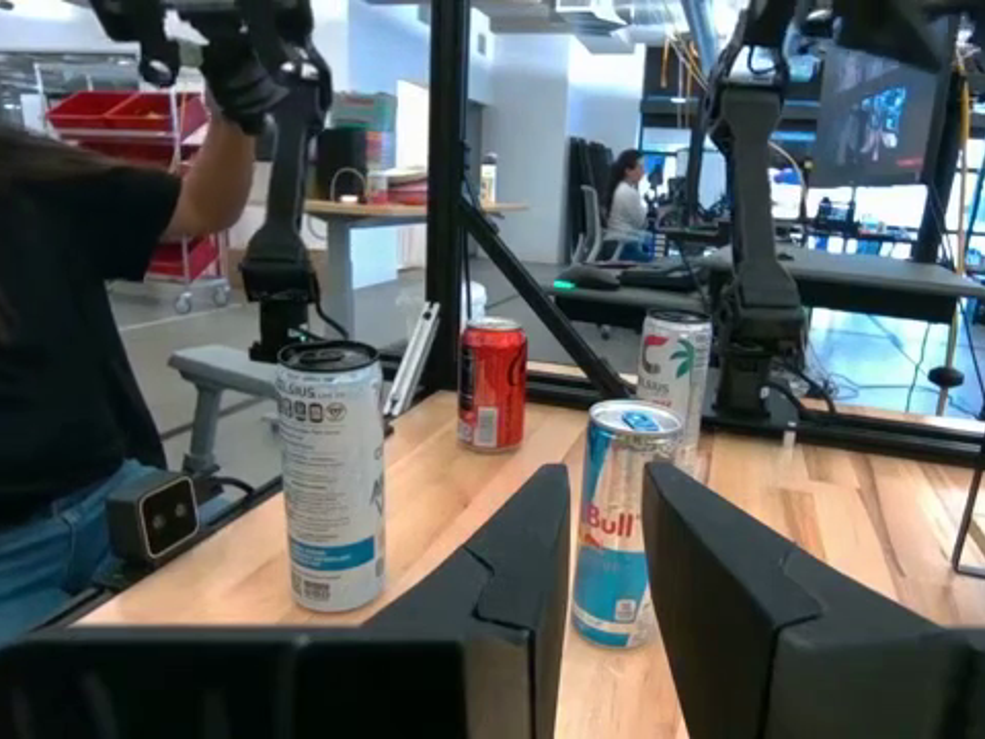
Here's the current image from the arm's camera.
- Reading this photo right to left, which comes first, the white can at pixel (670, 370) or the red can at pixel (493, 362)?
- The white can
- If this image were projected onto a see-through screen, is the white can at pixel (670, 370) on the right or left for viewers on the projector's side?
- Right
